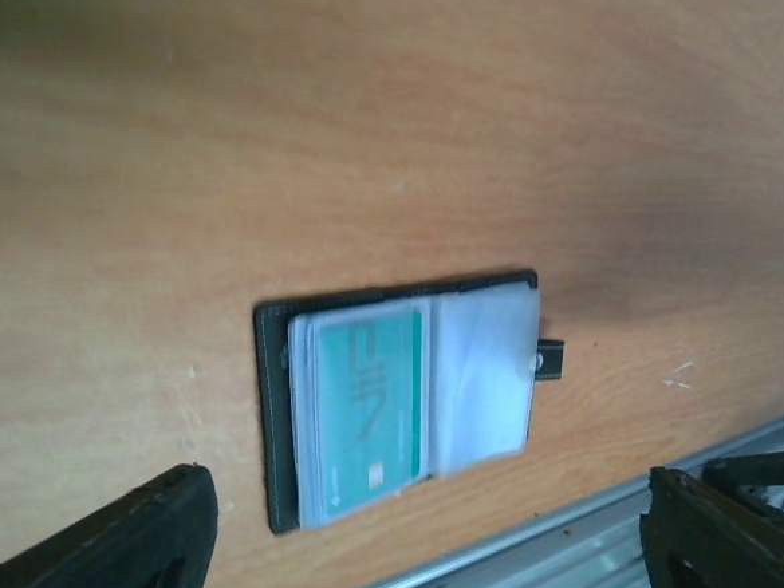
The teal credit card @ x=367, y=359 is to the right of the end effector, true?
no
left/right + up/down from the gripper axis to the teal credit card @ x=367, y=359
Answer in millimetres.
left by 27 mm and down by 46 mm
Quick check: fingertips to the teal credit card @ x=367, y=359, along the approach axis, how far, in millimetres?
122 mm
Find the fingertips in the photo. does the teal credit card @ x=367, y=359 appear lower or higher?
higher
